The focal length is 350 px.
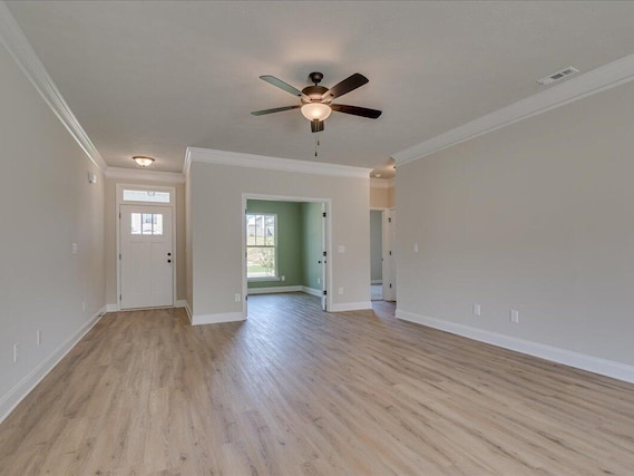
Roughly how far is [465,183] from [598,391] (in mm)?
2685

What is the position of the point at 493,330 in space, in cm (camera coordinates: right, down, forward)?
(210, 110, 406)

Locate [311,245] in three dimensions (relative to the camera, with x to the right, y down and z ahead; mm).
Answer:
(-133, 203, 8926)

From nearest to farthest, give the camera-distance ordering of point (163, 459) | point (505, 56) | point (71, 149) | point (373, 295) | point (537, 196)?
point (163, 459), point (505, 56), point (537, 196), point (71, 149), point (373, 295)

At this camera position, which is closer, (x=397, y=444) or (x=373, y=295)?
(x=397, y=444)

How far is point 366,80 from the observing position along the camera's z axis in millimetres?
2628

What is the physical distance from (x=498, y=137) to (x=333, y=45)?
2.46 m

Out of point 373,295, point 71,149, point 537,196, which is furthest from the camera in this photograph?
point 373,295

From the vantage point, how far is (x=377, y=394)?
2.75 meters

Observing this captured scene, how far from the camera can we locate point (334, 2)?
221 centimetres

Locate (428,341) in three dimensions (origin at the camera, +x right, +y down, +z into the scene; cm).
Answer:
(139, 129, 426)

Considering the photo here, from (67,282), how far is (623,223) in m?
5.59

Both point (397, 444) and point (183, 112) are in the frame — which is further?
point (183, 112)

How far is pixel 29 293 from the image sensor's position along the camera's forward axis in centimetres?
289

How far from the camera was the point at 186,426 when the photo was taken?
7.58 feet

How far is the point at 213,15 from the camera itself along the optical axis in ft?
7.70

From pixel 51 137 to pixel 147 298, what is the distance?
13.4ft

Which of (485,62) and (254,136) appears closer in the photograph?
(485,62)

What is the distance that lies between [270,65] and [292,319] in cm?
396

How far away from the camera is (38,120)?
316cm

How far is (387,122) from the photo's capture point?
426 centimetres

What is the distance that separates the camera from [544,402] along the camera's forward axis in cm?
252

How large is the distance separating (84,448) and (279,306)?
16.6 ft
